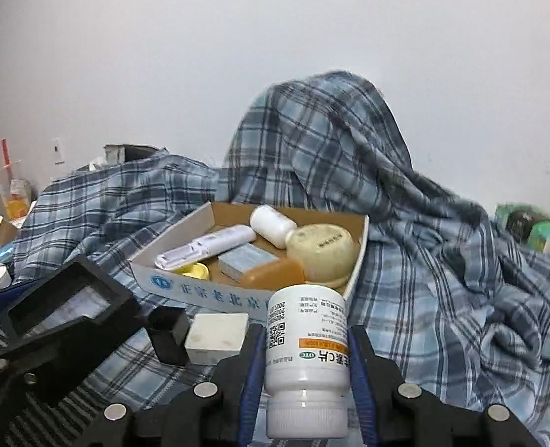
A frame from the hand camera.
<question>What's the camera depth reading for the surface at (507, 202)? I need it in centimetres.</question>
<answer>45</answer>
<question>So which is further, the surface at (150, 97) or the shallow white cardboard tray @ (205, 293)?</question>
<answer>surface at (150, 97)</answer>
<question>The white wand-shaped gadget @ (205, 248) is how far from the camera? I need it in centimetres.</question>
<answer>37</answer>
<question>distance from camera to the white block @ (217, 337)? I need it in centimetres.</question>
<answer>23</answer>
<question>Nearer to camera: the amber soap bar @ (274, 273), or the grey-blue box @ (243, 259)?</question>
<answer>amber soap bar</answer>
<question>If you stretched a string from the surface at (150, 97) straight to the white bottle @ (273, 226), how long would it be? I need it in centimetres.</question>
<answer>52</answer>
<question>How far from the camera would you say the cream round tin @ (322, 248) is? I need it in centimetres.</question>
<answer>30</answer>
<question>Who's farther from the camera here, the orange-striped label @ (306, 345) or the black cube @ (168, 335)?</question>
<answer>black cube</answer>
